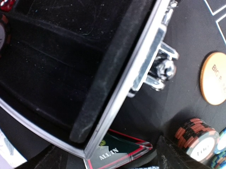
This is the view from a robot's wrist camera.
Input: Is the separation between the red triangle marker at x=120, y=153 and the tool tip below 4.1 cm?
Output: yes
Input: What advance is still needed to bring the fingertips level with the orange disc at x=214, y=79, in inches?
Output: 0.4
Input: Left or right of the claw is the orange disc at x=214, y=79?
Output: right
